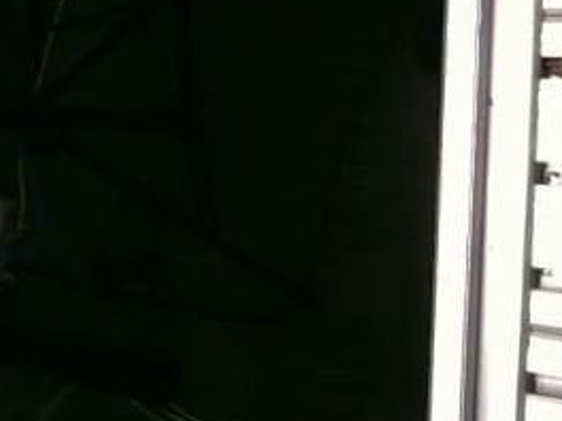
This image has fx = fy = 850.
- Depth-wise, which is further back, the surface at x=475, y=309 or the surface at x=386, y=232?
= surface at x=386, y=232
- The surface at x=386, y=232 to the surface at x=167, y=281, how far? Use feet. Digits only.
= 1.1
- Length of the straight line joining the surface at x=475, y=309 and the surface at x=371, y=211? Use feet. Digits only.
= 2.9
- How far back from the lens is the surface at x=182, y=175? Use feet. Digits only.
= 4.2
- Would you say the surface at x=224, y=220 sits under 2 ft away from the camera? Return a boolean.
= False
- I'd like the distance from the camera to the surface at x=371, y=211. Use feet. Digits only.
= 3.8
